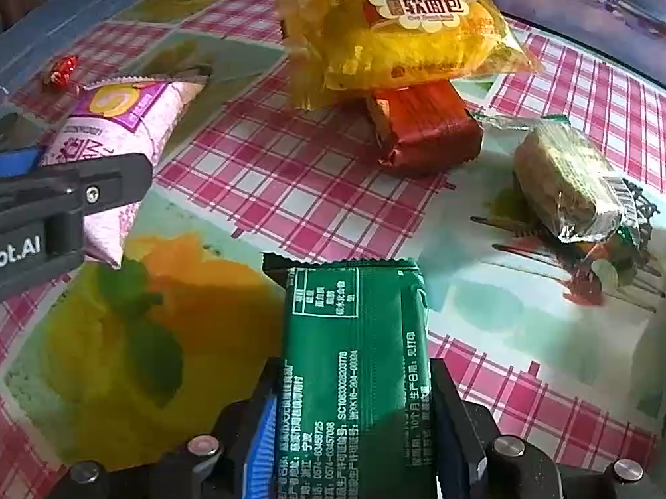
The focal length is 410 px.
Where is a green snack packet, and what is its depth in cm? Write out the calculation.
Location: (356, 385)
Edges: (282, 382), (430, 382)
Apparent size = 430 - 282 = 148 px
True size ≈ 4.0 cm
Distance = focal length × true size / apparent size = 410 × 4.0 / 148 = 11.1 cm
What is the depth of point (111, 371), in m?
0.13
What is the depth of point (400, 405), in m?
0.10
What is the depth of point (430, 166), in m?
0.17
